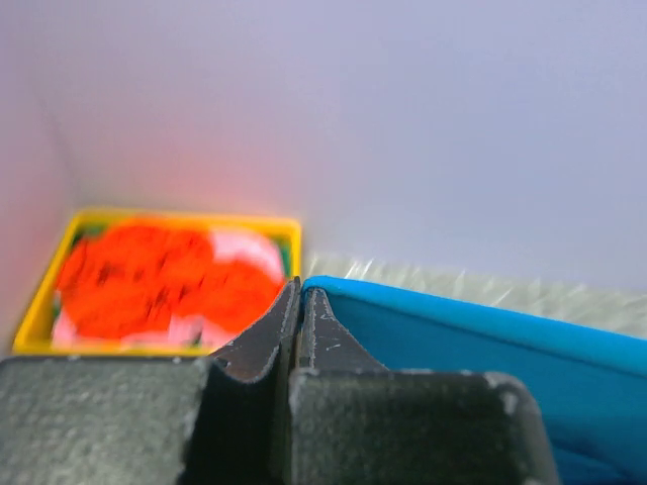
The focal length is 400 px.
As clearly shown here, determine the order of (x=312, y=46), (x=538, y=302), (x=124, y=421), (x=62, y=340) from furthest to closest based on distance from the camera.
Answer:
(x=538, y=302) > (x=62, y=340) > (x=312, y=46) > (x=124, y=421)

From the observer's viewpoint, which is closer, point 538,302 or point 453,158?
point 453,158

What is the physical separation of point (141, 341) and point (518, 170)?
58.5 centimetres

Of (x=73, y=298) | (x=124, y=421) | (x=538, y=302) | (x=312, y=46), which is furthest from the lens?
(x=538, y=302)

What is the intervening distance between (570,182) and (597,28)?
226mm

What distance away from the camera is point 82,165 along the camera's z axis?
1.999ft

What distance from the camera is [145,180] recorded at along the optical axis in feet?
2.058

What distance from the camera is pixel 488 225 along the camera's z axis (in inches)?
26.08

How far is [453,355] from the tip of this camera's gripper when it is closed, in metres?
0.062

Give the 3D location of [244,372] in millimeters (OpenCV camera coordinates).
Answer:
(-14, 23, 70)

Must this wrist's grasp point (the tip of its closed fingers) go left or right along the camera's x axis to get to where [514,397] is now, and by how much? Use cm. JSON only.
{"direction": "right", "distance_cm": 2.2}

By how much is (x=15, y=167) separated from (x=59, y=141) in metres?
0.098

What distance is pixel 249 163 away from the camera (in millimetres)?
591

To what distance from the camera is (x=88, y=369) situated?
0.033 m

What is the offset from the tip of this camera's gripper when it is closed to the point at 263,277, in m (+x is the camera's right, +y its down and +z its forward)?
(-0.086, 0.033, 0.474)

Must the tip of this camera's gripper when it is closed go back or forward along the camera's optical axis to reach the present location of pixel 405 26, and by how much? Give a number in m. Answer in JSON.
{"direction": "forward", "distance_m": 0.279}

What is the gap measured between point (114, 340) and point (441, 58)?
54.9 cm

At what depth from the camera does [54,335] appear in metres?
0.531

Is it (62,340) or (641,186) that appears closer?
(62,340)

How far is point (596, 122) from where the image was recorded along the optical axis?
505mm

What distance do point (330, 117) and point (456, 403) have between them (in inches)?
20.62

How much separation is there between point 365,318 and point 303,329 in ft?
0.167

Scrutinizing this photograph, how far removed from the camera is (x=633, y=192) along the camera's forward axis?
59.0cm

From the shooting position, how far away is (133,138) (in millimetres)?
565

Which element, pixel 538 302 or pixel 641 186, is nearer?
pixel 641 186

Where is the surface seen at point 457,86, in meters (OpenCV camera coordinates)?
(0.165, -0.193, 0.478)

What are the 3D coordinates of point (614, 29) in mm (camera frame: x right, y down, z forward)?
(313, -231, 420)
